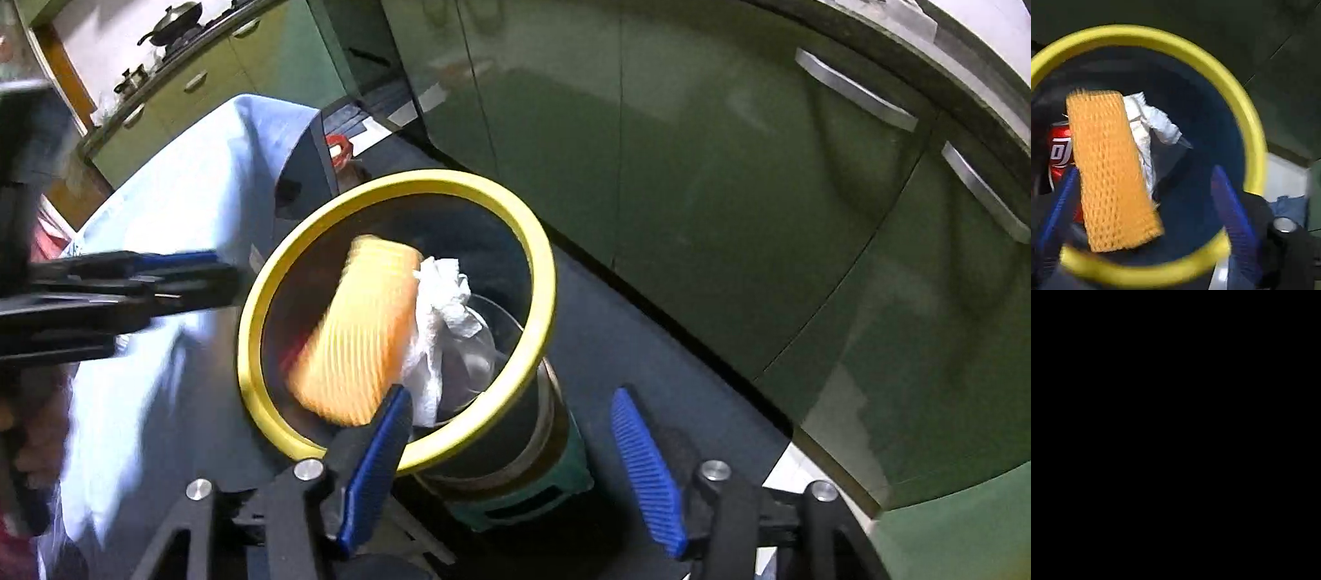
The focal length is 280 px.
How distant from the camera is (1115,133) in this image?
24.3 centimetres

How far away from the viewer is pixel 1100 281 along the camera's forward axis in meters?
0.179

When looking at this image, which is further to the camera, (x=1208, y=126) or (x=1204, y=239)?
(x=1208, y=126)

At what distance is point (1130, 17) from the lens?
27.08 inches

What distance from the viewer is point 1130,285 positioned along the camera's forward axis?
18.6 cm

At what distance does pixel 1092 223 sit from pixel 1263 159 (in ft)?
0.548

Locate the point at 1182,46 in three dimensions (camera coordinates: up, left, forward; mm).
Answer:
(102, -8, 281)

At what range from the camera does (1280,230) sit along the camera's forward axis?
8.0 centimetres

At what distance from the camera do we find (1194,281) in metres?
0.866

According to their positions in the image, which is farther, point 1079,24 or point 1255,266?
point 1079,24

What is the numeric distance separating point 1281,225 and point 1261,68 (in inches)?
28.48

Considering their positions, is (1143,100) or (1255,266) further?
(1143,100)

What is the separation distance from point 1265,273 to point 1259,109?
88.4 cm

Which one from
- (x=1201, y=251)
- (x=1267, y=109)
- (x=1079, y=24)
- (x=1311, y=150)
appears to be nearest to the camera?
(x=1201, y=251)

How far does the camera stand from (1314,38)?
0.593 meters

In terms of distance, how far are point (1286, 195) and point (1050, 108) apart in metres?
1.089

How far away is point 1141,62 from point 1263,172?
171mm

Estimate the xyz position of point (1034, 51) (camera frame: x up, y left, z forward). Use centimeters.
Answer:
(34.6, 53.7, 92.7)

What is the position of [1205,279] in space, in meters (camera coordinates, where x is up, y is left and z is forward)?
(-0.461, -0.108, 0.880)

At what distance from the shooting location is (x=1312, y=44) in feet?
2.002

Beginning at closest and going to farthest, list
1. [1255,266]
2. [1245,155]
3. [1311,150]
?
[1255,266], [1245,155], [1311,150]

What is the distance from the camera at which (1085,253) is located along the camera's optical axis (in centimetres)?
19.3

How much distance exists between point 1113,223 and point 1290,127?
0.866 metres
